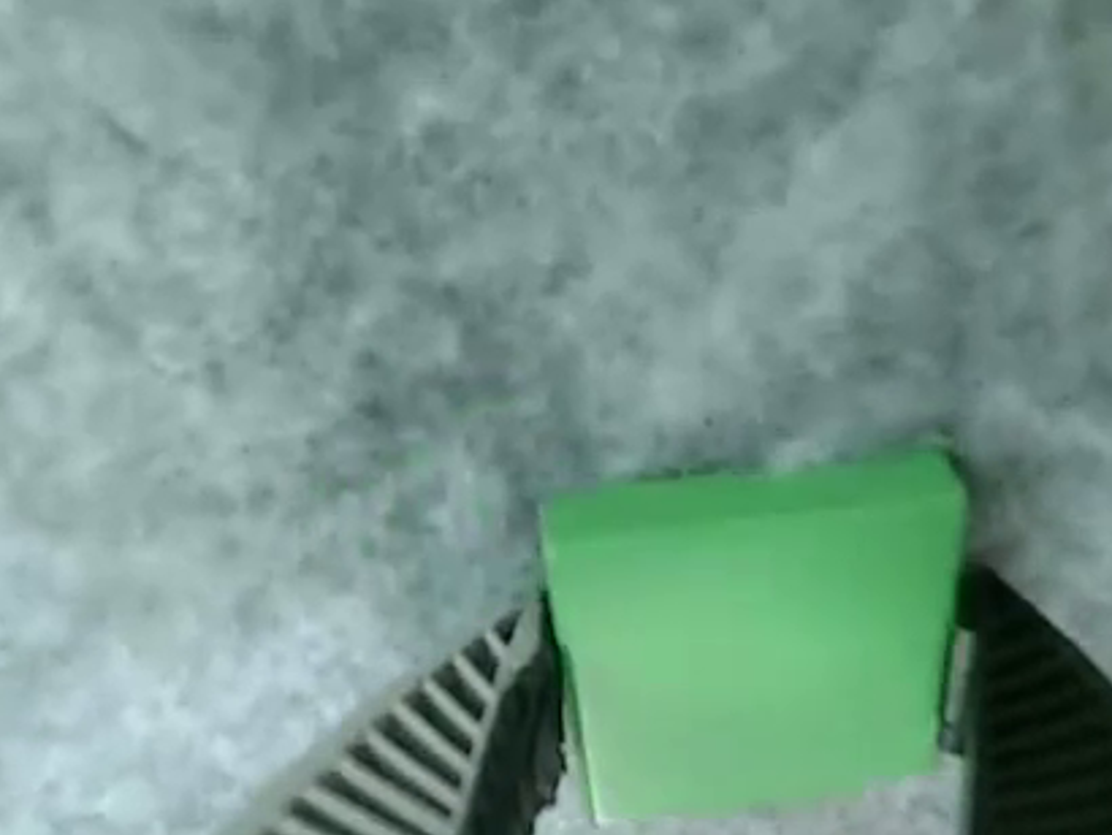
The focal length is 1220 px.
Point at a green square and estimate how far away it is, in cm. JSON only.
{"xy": [752, 622], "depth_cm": 11.0}
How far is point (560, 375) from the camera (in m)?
0.101
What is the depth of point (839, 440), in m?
0.108
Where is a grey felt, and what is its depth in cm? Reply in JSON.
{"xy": [324, 193], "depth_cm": 9.1}
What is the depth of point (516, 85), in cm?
8.8
